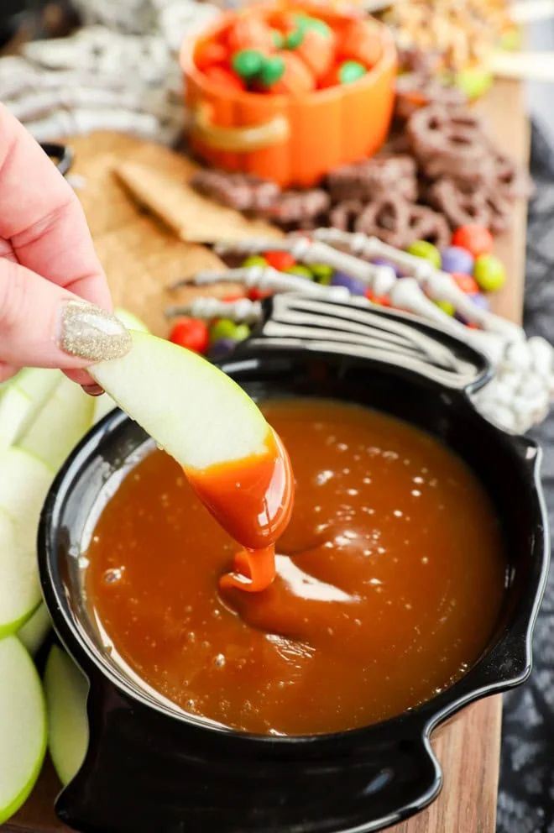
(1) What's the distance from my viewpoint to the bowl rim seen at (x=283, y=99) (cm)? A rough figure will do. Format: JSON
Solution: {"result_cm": 53}
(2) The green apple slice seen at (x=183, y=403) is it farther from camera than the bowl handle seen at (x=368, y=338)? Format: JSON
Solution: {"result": false}
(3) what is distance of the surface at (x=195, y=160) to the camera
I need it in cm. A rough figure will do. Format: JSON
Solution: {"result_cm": 58}
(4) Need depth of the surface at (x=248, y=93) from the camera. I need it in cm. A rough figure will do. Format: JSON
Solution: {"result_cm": 55}
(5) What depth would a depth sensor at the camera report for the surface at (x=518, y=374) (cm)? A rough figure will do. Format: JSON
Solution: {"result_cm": 44}
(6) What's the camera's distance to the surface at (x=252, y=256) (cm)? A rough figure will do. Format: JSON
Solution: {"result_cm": 52}
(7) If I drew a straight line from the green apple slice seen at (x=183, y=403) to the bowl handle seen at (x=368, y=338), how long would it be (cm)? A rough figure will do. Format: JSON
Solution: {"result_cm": 9}
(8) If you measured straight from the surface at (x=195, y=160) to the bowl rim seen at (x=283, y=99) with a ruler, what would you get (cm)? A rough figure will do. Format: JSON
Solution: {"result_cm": 6}
